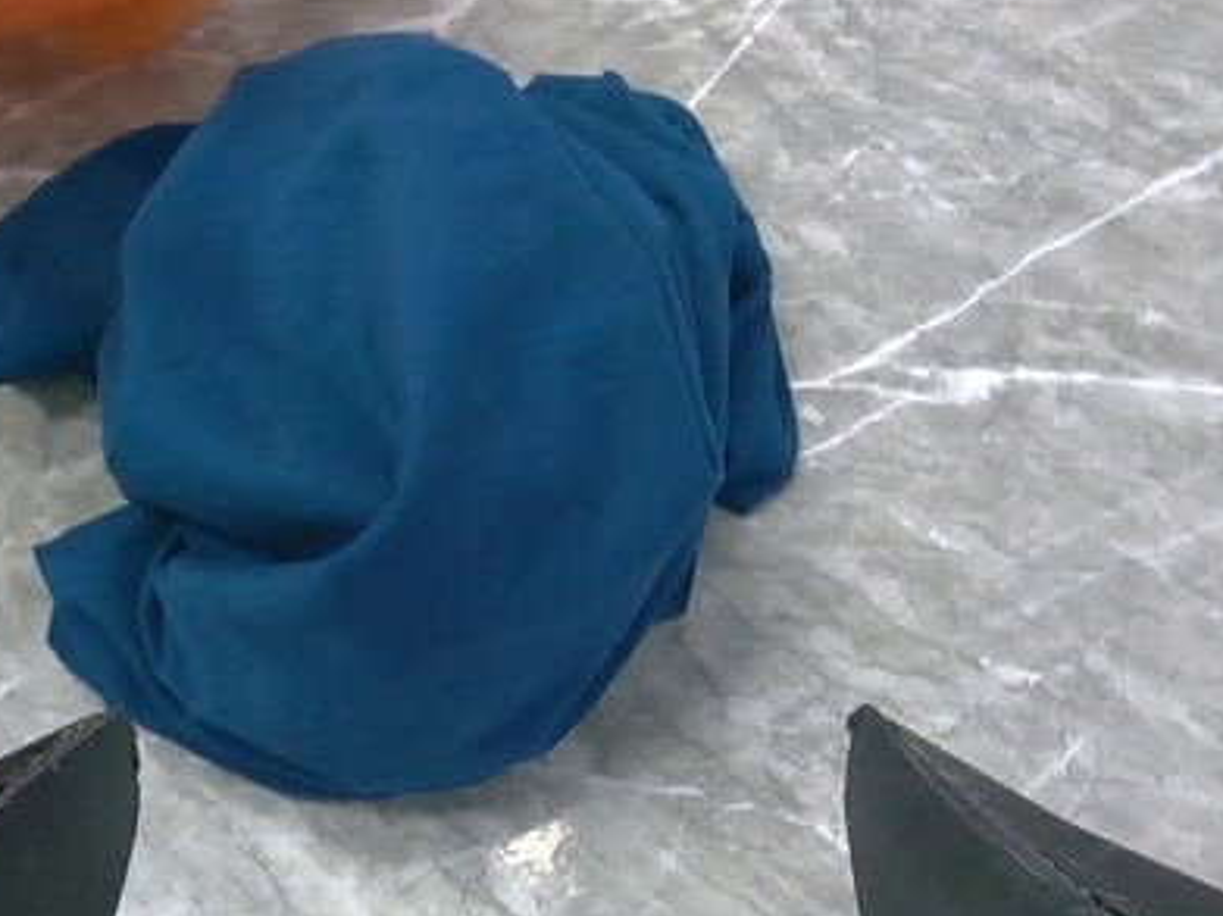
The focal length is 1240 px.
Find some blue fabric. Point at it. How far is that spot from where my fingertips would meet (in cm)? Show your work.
Where the fingertips would meet: at (483, 746), depth ≈ 14.9 cm
Blue fabric: at (417, 320), depth ≈ 28.1 cm
Ahead = object depth − fingertip depth = 28.1 − 14.9 = 13.2 cm
Right of the fingertips ≈ -2.0 cm
Down from the fingertips ≈ -8.1 cm
Total distance = √(ahead² + right² + down²) = √(13.2² + (-2.0)² + (-8.1)²) = 15.6 cm
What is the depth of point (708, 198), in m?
0.37
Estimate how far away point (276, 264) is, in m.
0.34
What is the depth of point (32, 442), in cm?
42.4
